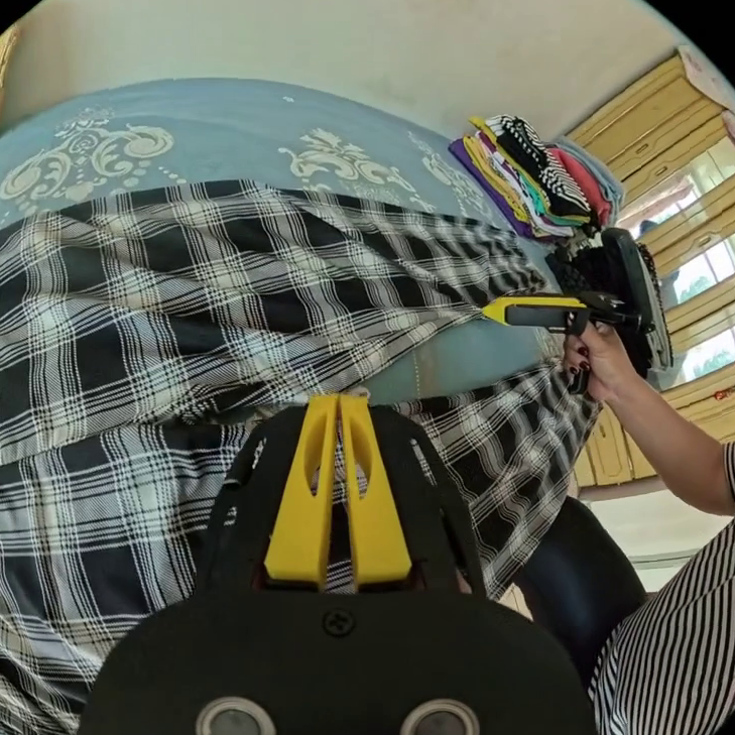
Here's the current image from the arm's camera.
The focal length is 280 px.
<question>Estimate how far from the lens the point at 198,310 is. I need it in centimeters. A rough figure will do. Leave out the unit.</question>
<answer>22</answer>
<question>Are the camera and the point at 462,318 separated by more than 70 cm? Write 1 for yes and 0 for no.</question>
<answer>0</answer>
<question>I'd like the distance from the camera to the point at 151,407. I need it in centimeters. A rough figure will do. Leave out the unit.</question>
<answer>17</answer>
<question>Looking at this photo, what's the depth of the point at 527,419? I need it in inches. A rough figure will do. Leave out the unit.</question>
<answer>15</answer>
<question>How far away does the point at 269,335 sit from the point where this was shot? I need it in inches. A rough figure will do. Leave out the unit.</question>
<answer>10</answer>
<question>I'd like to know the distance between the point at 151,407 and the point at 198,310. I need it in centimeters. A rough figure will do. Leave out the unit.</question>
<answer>10</answer>
